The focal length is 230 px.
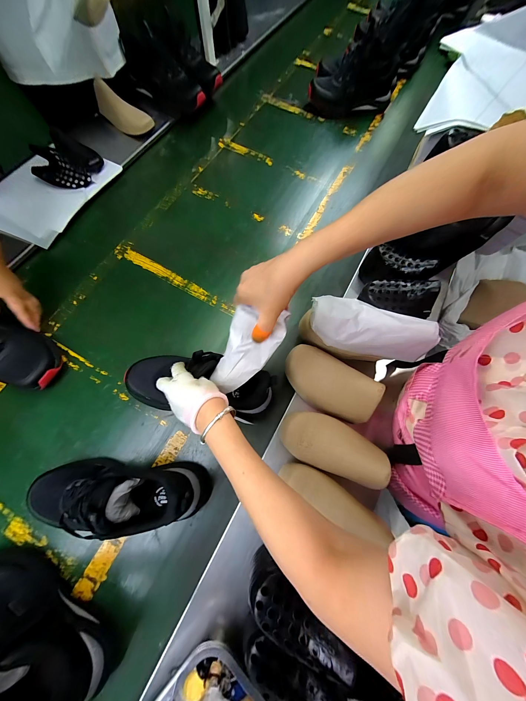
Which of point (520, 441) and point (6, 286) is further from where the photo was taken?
point (6, 286)

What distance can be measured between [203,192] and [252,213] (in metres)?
0.172

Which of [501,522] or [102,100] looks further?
[102,100]

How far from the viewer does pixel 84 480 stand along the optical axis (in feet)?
1.289

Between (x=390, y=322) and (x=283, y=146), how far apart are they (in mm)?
755

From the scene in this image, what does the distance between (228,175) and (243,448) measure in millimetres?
825

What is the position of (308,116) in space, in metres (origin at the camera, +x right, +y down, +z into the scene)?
(0.164, -0.852, 0.853)

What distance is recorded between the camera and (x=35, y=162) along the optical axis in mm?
684

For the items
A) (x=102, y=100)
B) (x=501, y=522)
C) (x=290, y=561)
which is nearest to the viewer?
(x=501, y=522)

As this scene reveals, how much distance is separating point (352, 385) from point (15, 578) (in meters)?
0.656

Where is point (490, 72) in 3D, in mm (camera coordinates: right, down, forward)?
(514, -628, 529)

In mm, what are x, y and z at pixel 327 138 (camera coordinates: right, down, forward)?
(227, -744, 821)

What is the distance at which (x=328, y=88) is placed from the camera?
2.640 feet

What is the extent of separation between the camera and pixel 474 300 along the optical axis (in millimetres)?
883

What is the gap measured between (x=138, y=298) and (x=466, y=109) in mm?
901

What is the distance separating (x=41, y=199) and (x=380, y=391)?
1.035 meters

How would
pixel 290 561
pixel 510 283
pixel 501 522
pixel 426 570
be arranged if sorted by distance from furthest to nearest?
pixel 510 283 → pixel 290 561 → pixel 501 522 → pixel 426 570

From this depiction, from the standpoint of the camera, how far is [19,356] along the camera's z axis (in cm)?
49.7

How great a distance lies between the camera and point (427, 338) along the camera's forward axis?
1.285 feet

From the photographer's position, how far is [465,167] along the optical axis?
220mm

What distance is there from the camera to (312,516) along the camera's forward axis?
249 millimetres

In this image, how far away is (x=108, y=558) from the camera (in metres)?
0.433

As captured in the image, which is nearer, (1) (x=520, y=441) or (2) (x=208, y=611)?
(1) (x=520, y=441)
